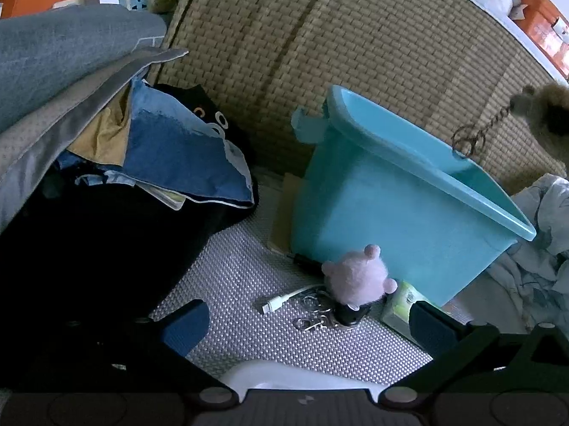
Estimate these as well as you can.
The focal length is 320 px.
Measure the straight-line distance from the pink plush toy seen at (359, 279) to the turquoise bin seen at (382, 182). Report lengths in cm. It comes to 8.3 cm.
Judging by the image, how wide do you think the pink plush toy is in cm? Best guess: 5.3 cm.
